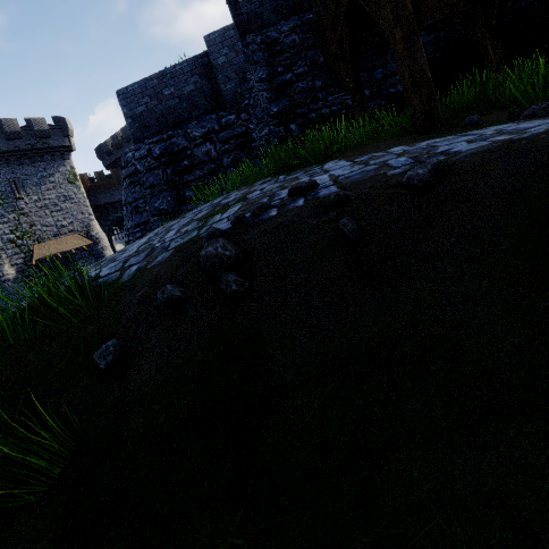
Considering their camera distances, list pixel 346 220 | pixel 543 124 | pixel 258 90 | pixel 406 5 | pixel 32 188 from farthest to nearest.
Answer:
pixel 32 188 > pixel 258 90 > pixel 406 5 > pixel 543 124 > pixel 346 220

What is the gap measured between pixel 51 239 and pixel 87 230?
11.9ft

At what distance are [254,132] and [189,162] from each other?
2.11 m

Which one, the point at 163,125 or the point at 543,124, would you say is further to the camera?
the point at 163,125

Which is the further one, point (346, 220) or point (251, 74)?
point (251, 74)

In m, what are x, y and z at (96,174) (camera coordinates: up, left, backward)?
(11.34, 20.00, -38.58)

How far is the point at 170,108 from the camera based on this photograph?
10.9 metres

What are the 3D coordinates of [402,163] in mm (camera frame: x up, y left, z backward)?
(925, -1052, -3053)

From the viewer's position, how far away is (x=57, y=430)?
2.47 metres

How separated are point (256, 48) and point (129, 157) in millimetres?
4991

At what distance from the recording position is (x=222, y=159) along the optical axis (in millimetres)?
10346

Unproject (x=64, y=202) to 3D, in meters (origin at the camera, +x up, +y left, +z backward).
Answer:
(6.98, 20.34, -33.01)

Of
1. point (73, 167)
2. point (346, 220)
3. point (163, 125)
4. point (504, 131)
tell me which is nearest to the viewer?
point (346, 220)

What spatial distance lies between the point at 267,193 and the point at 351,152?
1.56 meters

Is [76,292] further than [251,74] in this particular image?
No

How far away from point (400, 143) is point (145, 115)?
943 centimetres

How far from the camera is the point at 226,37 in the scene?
1011 cm

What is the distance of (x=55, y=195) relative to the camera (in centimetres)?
3241

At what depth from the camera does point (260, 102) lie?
10237 millimetres

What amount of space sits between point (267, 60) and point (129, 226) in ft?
21.2

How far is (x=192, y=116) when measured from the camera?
35.9 feet

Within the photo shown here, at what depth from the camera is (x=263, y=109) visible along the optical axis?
1022 centimetres

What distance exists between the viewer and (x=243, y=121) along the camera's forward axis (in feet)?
33.9
